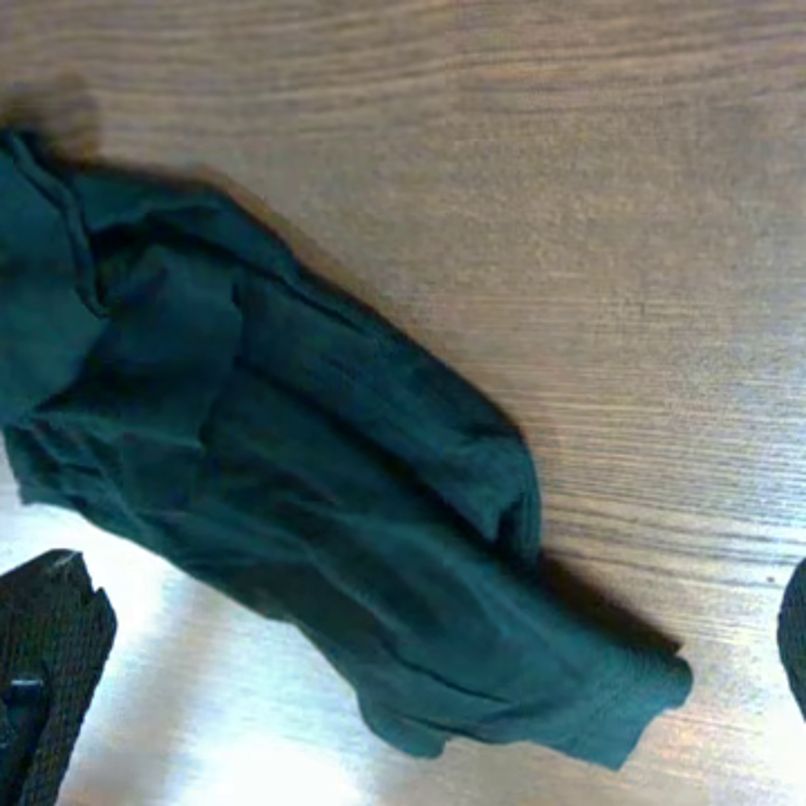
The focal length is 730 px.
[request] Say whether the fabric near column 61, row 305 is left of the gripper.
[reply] yes
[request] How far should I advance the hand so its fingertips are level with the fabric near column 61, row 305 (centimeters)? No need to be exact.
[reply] 20 cm
